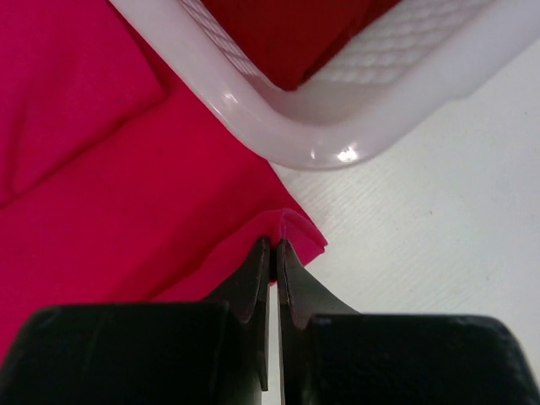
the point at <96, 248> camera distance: 21.4 centimetres
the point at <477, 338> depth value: 3.2 centimetres
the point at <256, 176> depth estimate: 21.2 centimetres
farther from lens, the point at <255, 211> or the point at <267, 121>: the point at <255, 211>
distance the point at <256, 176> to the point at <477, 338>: 18.6 centimetres
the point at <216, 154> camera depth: 20.9 centimetres
